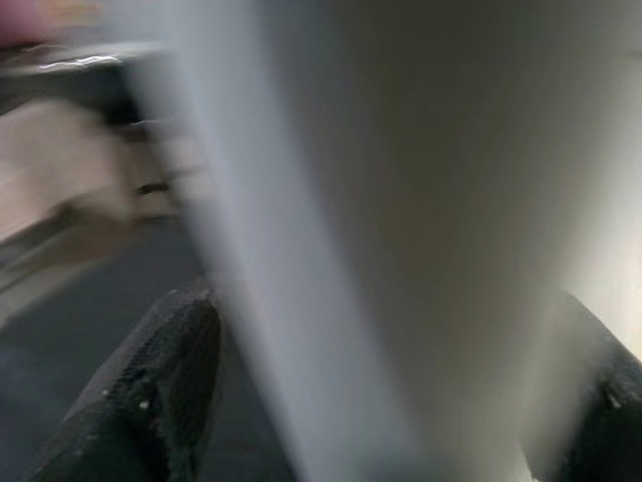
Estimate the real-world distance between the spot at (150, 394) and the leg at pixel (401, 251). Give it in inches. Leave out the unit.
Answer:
1.8
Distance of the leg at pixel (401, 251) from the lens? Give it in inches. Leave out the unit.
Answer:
2.3
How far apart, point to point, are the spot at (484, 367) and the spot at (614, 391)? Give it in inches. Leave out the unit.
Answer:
0.8
